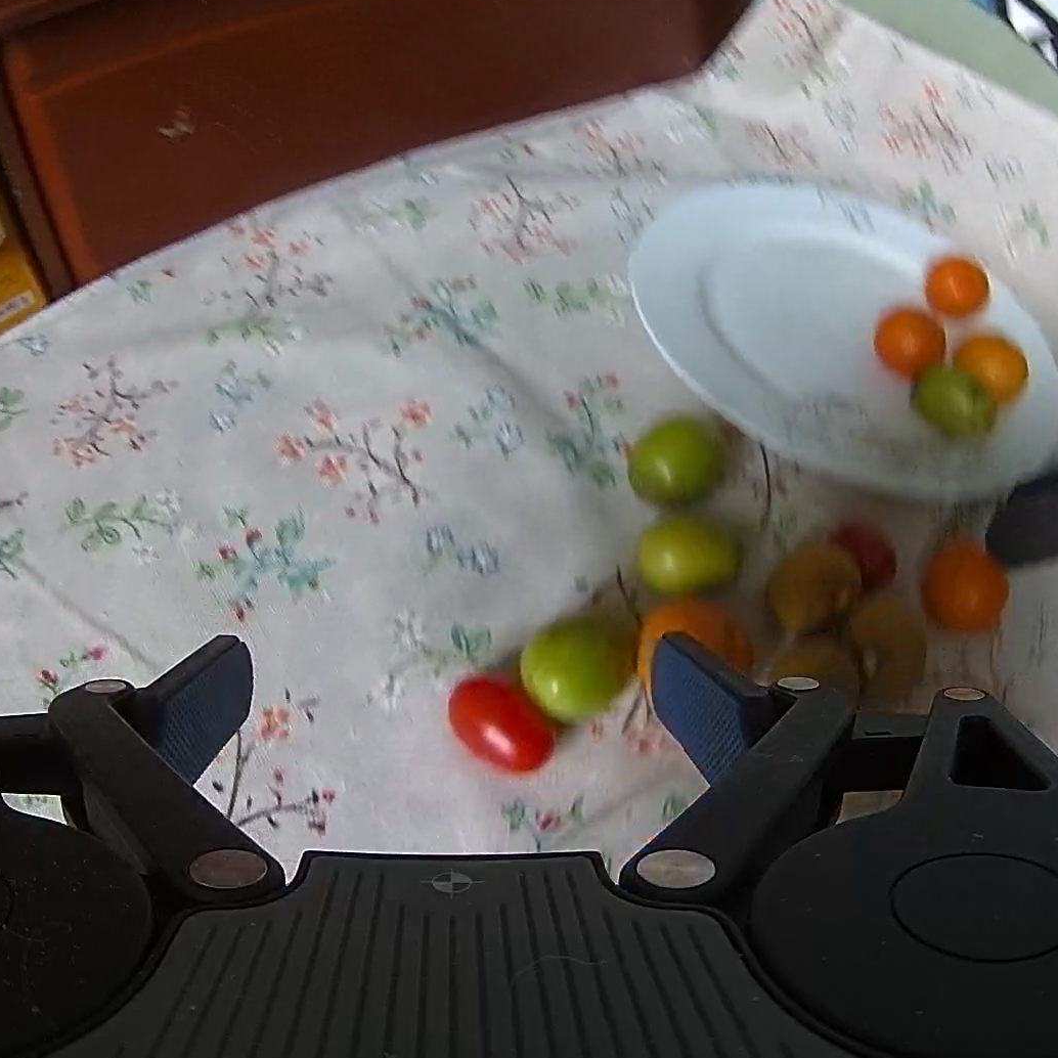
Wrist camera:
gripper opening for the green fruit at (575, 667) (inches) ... 1.1
